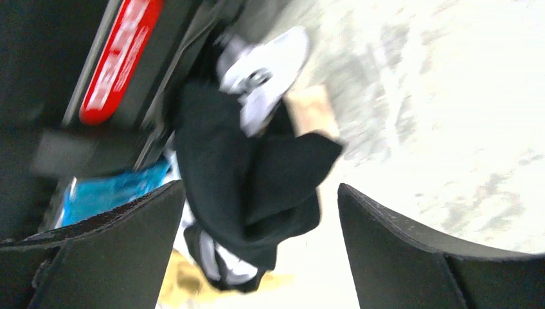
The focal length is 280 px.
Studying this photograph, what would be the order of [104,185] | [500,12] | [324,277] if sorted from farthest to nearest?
[324,277]
[500,12]
[104,185]

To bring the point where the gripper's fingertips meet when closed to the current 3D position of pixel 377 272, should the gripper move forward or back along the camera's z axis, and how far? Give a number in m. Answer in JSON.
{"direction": "back", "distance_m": 0.056}

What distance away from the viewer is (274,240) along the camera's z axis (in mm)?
210

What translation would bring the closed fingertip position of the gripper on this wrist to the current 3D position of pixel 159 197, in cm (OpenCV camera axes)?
(-4.1, 0.0, -3.2)

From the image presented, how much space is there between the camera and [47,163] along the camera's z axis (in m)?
0.137

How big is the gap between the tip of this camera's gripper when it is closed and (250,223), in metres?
0.054

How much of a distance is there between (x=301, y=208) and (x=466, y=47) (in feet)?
0.650

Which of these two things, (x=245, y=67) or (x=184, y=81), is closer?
(x=184, y=81)

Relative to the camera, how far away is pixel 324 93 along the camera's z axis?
260 mm

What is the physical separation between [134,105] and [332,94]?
173 millimetres

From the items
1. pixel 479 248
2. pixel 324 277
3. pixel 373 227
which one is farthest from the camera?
pixel 324 277

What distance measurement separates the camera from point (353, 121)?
0.266 m

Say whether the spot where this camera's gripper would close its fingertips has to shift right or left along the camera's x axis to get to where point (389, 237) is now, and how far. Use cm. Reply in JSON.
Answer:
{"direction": "right", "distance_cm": 4.2}

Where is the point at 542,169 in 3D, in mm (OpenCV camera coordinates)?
(242, 12, 246)

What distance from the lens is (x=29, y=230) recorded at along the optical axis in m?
0.168

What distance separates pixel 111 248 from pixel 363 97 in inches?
9.35

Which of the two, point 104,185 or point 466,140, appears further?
point 466,140

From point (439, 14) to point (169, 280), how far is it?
1.269ft

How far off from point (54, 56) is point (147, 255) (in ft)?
0.306

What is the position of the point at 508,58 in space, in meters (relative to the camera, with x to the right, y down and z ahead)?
(0.201, -0.082, 0.233)

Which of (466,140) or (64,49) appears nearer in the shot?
(64,49)

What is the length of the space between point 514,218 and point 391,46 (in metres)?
0.199

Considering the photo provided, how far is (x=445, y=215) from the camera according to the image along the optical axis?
0.269 metres

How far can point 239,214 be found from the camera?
187mm

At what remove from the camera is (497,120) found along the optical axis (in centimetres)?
24.4

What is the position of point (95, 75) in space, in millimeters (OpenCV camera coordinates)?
(-89, -41, 139)

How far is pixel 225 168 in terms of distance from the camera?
7.53 inches
